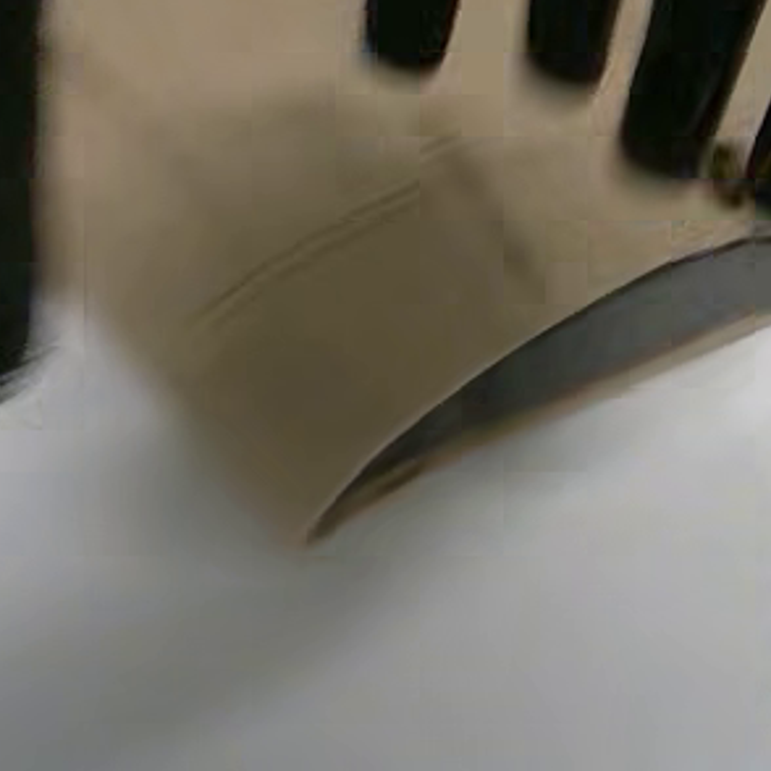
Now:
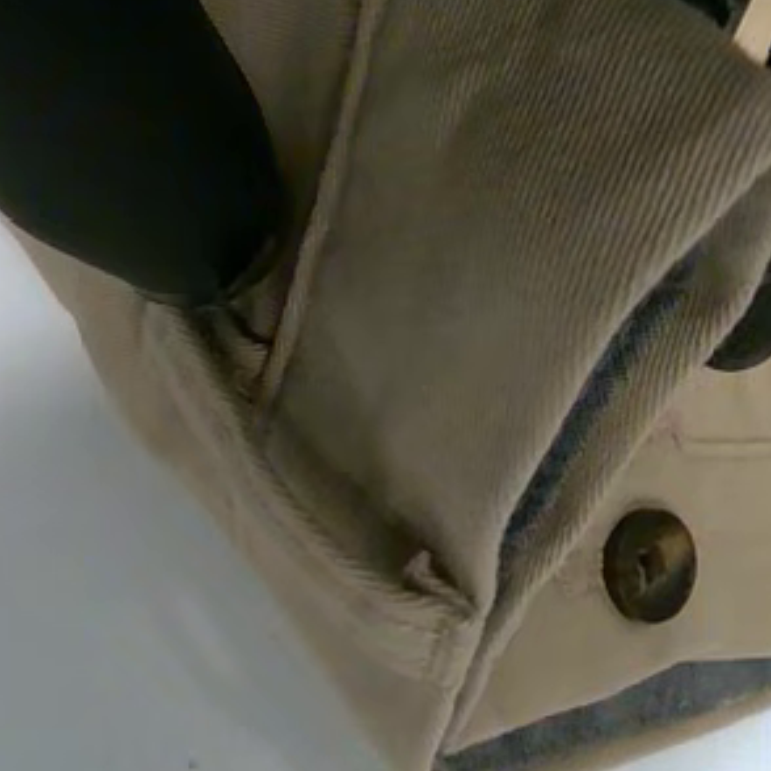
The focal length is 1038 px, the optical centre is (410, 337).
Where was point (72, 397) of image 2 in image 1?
out of view
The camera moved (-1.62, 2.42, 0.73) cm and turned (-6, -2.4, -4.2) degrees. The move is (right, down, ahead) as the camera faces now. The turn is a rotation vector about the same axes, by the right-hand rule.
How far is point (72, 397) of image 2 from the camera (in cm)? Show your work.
In image 1: out of view, so can't triangulate
Depth by eye ≈ 16.3 cm
